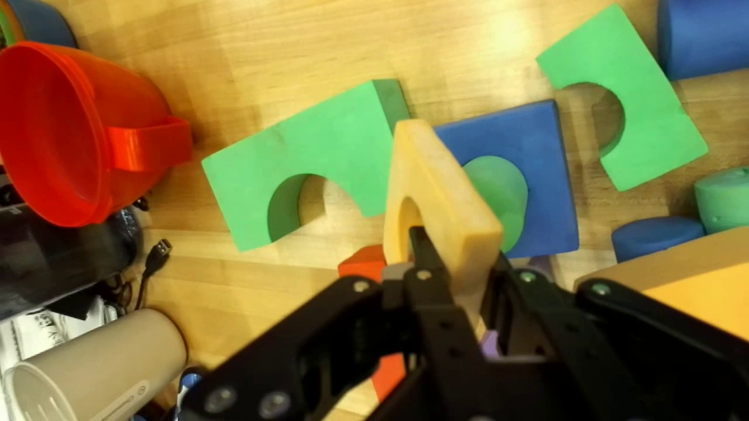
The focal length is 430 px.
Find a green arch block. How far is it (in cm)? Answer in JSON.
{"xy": [599, 56], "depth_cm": 18.6}
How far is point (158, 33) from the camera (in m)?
0.347
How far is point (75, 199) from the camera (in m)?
0.371
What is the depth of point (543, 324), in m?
0.097
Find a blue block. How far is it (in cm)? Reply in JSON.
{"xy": [648, 235], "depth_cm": 20.2}
